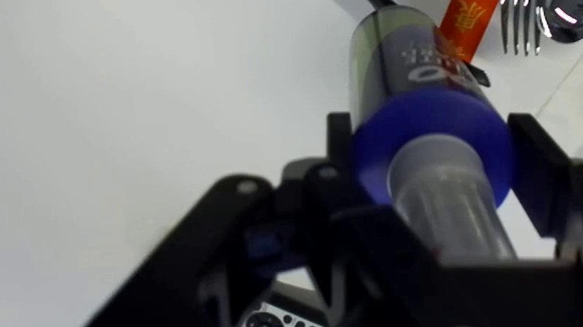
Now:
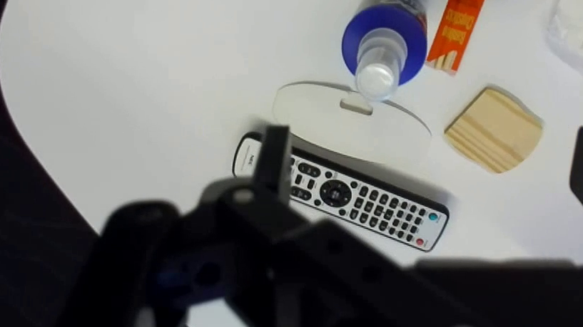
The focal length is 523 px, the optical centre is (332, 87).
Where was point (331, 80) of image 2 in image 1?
hidden
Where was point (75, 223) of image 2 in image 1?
hidden
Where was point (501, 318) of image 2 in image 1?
on the gripper
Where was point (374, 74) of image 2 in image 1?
hidden
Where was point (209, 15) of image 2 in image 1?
[116, 112]
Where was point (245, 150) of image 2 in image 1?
hidden
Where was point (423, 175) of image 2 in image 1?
hidden
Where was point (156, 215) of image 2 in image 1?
on the gripper
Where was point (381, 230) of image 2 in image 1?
out of view
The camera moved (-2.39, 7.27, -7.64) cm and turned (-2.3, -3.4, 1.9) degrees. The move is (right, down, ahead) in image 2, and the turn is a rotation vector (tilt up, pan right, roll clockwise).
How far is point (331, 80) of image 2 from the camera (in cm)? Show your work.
In image 1: hidden, so can't triangulate
Estimated depth ≈ 47.6 cm
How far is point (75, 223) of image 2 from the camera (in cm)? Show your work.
In image 1: hidden, so can't triangulate
Estimated depth ≈ 161.1 cm
